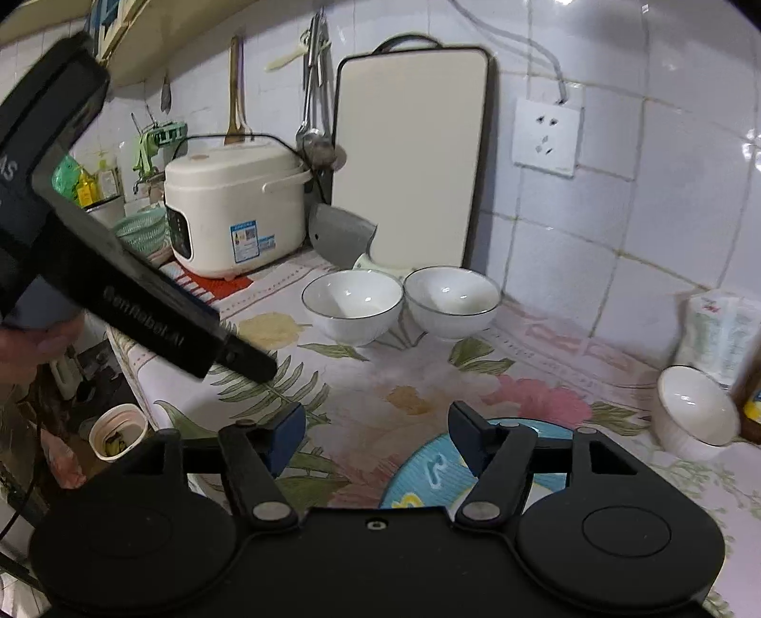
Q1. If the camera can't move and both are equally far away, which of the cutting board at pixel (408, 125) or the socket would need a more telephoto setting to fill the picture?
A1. the socket

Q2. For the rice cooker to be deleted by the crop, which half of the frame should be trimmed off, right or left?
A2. left

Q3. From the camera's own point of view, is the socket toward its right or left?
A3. right

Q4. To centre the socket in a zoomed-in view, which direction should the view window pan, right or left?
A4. right

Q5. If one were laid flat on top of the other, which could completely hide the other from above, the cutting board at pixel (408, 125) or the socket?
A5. the cutting board

